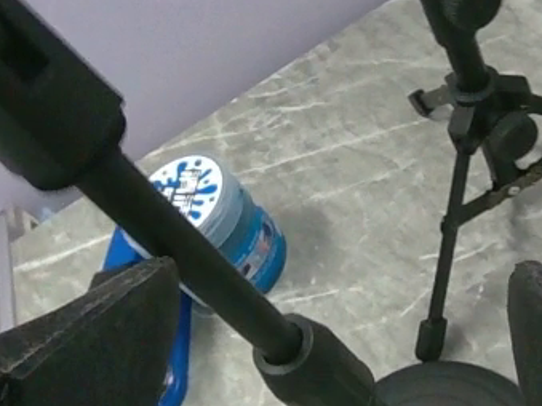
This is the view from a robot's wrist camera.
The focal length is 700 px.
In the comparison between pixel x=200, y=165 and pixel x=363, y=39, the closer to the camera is pixel x=200, y=165.
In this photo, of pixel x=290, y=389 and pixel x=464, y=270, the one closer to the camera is pixel x=290, y=389.
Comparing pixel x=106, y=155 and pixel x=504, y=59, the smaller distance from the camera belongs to pixel x=106, y=155.
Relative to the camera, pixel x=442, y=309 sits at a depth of thirty-two centimetres.
